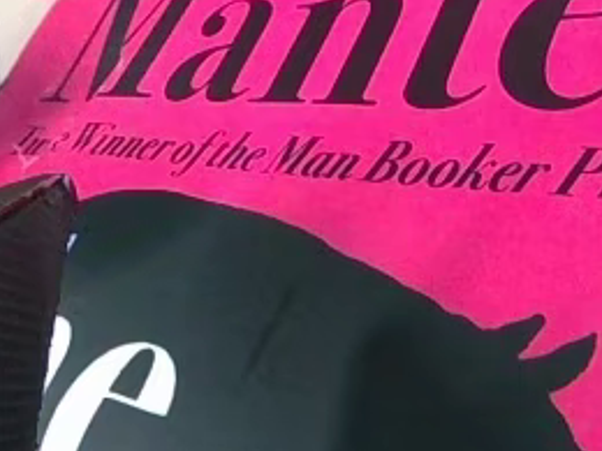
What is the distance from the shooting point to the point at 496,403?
0.10 meters

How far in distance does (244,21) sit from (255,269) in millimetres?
58

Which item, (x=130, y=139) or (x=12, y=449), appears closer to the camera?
(x=12, y=449)

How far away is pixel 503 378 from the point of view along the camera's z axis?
4.16 inches

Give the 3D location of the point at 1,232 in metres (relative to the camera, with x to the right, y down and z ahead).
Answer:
(-0.026, 0.001, 0.081)

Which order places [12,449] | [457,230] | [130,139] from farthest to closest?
[130,139] → [457,230] → [12,449]

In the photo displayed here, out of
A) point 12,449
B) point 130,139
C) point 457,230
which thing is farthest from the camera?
point 130,139

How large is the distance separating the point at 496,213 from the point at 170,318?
0.06 metres

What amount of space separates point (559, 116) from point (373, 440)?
0.05m

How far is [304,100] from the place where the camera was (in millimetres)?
151

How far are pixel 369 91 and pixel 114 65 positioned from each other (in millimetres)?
72

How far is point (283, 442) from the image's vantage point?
0.12 m

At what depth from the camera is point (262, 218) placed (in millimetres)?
142

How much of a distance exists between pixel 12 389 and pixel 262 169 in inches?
2.79

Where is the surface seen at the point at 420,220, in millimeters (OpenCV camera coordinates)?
(16, -1, 123)

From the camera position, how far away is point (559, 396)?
0.10 m

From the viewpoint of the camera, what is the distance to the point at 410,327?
0.385 feet

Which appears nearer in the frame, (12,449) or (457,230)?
(12,449)

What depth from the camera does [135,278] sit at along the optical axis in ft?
0.50

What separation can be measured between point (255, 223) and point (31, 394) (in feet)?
0.19

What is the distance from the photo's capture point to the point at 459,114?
128 mm

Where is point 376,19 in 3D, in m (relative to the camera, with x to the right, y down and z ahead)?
(0.013, -0.035, 0.151)
